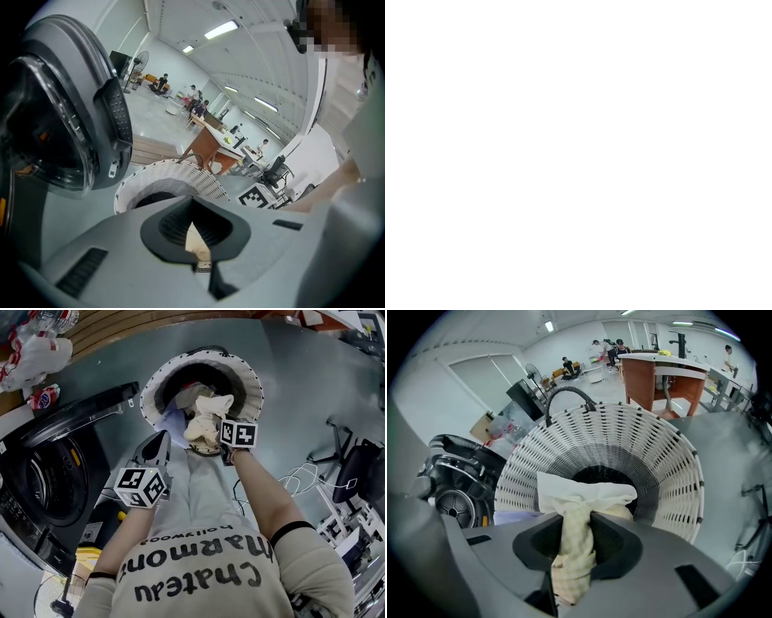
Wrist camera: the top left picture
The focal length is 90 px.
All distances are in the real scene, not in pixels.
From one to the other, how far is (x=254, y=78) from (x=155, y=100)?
379.6cm

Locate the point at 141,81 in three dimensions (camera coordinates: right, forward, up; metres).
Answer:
(-2.536, 3.578, 3.568)

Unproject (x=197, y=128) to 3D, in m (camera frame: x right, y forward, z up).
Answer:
(0.231, 3.530, 0.952)

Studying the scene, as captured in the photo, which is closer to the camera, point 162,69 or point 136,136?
point 136,136

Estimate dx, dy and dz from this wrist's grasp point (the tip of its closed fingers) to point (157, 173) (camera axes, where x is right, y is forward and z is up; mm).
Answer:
(-142, 233, -33)

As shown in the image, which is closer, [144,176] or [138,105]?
[144,176]

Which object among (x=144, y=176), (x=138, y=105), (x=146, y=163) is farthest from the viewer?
(x=138, y=105)

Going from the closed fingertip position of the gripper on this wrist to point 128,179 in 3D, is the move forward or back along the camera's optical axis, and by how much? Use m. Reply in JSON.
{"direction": "forward", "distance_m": 0.098}

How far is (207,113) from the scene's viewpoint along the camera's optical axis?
13.261 feet

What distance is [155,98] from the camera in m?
3.299

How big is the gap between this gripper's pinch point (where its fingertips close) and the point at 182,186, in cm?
41.6

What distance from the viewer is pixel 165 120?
2.312 metres

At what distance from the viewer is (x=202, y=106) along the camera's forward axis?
9.861ft

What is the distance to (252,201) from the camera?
166 mm

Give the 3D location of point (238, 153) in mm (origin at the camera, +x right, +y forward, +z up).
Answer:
(577, 1051, -16)

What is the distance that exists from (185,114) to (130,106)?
2546mm

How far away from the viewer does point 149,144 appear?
3.903ft

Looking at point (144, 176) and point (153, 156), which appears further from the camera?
point (153, 156)

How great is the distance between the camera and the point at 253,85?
275.1 cm

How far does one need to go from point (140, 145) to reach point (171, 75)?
4.949 m

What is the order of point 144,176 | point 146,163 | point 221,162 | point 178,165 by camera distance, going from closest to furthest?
point 144,176, point 178,165, point 146,163, point 221,162

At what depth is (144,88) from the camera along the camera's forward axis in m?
3.567

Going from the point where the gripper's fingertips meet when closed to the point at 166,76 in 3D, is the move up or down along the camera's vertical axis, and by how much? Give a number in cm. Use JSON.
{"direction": "up", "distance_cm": 381.5}

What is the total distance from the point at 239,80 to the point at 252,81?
2.917 feet

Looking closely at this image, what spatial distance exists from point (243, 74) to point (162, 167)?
4382mm

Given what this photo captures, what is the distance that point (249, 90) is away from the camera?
11.153 feet

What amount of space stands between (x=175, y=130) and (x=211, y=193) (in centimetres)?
202.5
